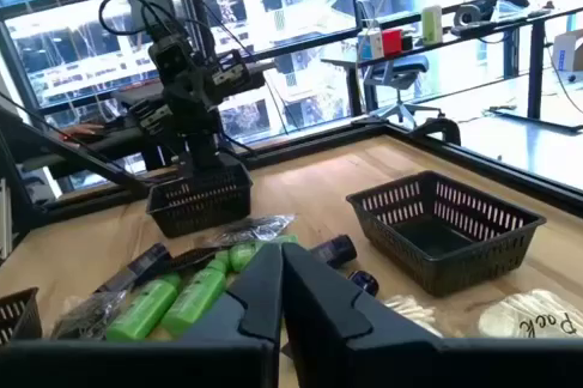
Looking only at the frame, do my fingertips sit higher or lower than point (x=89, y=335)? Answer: The fingertips are higher in the frame.
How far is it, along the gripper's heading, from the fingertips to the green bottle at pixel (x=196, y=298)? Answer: 22.1 centimetres.
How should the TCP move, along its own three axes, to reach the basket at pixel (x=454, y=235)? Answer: The fingertips will meet the basket at pixel (x=454, y=235) after a gripper-frame move of 21.2 centimetres to the right, 13.8 centimetres down and 27.9 centimetres forward.
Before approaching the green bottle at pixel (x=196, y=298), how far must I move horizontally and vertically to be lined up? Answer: Move the gripper 6.1 centimetres to the left and 17.8 centimetres down.
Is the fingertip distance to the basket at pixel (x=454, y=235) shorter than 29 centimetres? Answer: No
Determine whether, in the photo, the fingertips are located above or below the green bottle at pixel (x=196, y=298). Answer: In the photo, the fingertips are above the green bottle at pixel (x=196, y=298).
